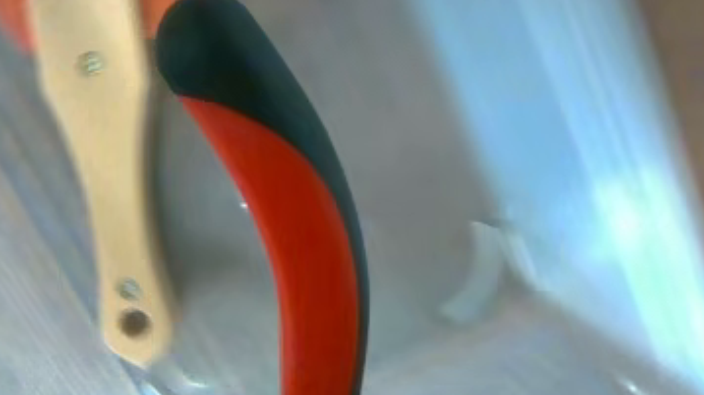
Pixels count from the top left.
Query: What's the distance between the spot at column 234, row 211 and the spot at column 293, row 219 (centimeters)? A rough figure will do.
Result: approximately 16 centimeters
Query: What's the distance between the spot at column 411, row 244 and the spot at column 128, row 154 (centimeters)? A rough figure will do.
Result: approximately 11 centimeters
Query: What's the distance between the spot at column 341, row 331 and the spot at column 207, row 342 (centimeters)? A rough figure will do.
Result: approximately 17 centimeters
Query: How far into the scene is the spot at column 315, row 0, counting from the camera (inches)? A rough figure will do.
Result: approximately 9 inches
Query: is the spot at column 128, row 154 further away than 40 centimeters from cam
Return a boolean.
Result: false
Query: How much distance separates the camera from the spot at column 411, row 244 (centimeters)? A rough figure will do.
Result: approximately 24 centimeters
